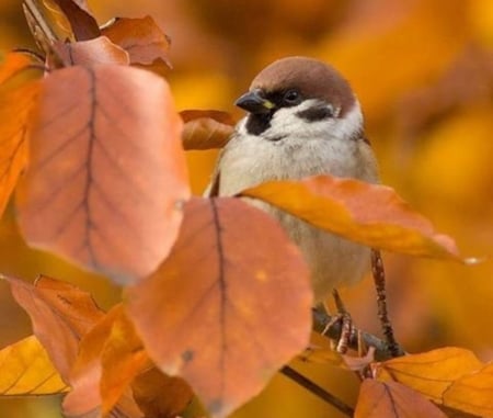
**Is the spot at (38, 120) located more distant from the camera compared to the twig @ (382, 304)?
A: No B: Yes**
A

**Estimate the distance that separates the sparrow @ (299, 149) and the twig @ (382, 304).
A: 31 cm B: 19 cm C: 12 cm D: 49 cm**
B

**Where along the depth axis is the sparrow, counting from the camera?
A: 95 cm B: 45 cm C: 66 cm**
A

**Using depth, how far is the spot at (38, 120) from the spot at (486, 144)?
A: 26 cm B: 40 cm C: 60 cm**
C

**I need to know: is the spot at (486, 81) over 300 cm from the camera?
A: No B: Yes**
A

